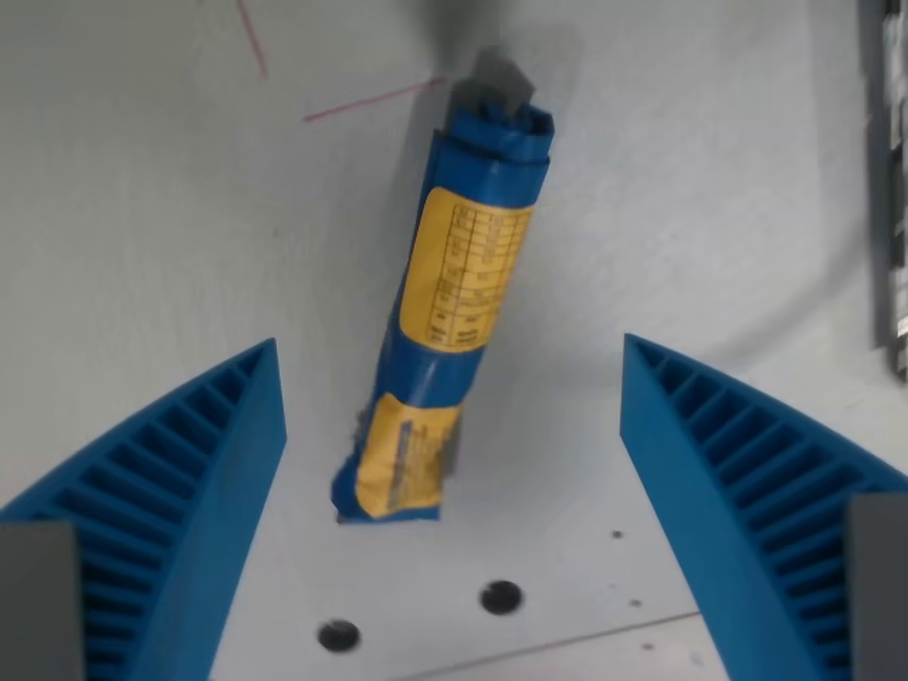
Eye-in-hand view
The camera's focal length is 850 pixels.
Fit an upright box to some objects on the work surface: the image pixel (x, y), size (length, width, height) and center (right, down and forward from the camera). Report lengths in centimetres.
- blue rolled plastic tube: [484, 179]; [14.6, 3.6, 3.8]; [-0.7, -0.5, 27.9] cm

